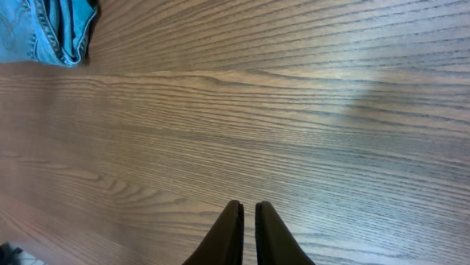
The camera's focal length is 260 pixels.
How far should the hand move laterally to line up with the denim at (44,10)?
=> Left 28.0 cm
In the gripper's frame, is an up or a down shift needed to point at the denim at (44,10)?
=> Up
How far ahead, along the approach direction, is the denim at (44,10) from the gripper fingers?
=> Approximately 30.8 cm
